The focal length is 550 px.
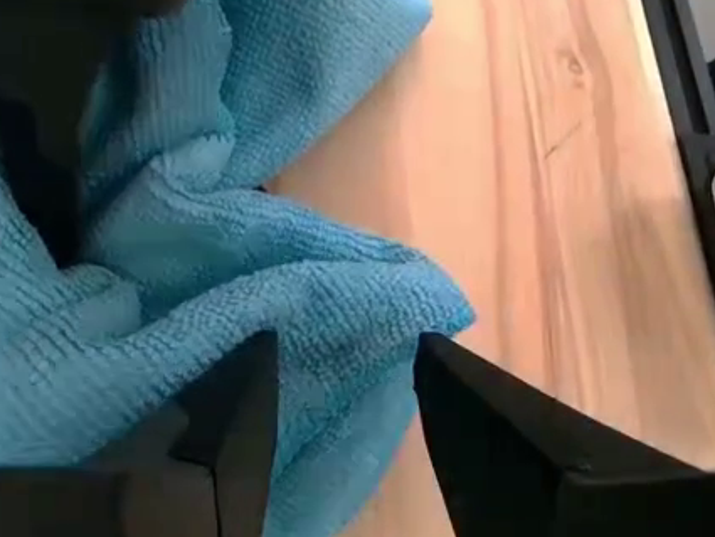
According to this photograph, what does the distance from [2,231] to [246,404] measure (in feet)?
0.220

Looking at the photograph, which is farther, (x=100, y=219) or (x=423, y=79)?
(x=423, y=79)

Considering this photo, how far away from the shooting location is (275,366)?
0.094 metres

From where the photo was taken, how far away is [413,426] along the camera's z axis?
0.475ft

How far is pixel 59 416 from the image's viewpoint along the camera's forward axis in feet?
0.303

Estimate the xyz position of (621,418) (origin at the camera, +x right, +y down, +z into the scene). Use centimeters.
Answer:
(7.4, 4.2, 16.1)

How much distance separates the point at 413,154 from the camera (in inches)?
6.65

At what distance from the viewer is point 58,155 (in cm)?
9.8

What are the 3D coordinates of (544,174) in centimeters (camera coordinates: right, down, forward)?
(5.8, -3.0, 17.8)

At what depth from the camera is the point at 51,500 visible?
0.105 ft

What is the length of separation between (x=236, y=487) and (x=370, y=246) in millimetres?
74

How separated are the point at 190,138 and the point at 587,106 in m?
0.136

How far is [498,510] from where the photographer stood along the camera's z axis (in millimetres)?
75

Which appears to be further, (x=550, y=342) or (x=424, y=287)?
(x=550, y=342)

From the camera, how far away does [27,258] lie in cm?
10.2

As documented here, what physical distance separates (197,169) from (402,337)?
6.0 centimetres

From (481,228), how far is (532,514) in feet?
0.360

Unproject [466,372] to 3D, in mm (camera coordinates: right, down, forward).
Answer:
(17, 16, 87)

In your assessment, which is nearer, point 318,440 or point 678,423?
point 318,440

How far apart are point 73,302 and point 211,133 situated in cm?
5.0

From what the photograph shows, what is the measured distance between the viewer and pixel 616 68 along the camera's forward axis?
197mm
